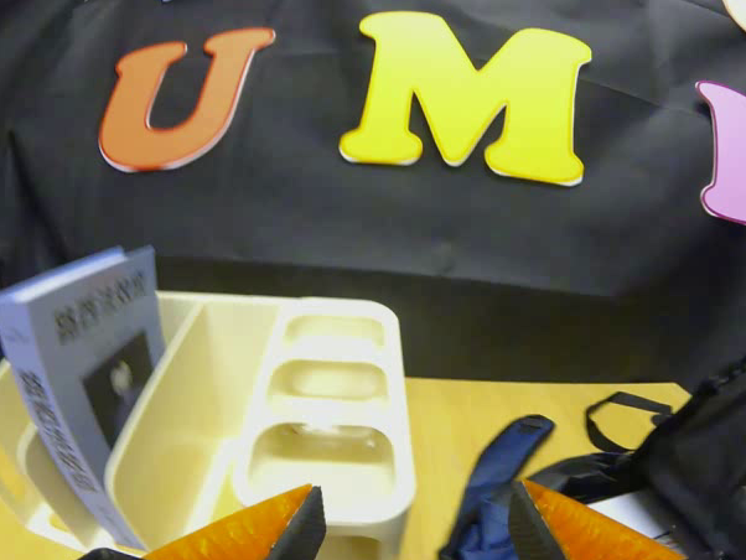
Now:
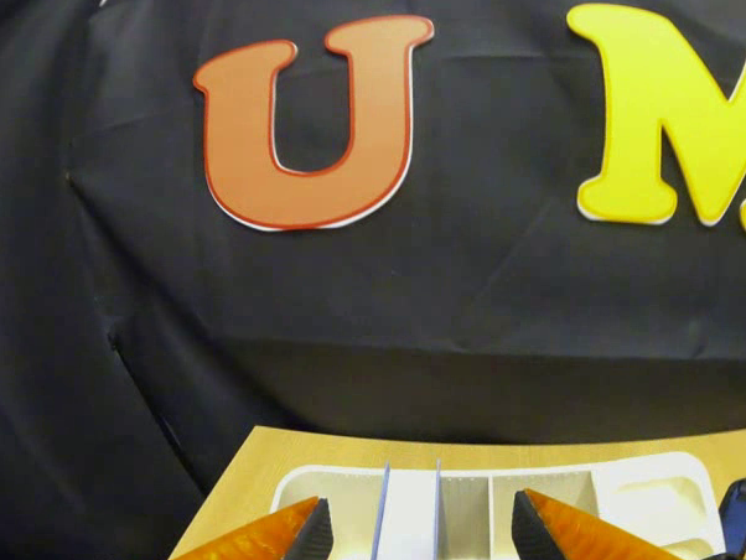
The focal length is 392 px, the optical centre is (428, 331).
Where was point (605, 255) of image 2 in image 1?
[363, 189]
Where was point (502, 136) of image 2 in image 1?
[291, 105]
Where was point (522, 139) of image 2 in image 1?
[304, 106]
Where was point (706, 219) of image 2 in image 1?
[451, 161]
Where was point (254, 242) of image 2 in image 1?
[116, 179]
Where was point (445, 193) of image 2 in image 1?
[245, 144]
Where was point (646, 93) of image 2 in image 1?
[404, 70]
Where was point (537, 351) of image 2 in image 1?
[297, 264]
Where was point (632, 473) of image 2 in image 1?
[312, 308]
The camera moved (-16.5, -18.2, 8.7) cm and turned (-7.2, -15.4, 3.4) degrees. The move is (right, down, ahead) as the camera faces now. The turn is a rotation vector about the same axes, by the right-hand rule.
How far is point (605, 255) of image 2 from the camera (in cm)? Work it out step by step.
Same point in image 1: (363, 189)
Lens distortion: too large to triangulate
Depth ≈ 36.9 cm
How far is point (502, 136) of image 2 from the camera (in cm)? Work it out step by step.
Same point in image 1: (291, 105)
Lens distortion: too large to triangulate
Depth ≈ 33.1 cm
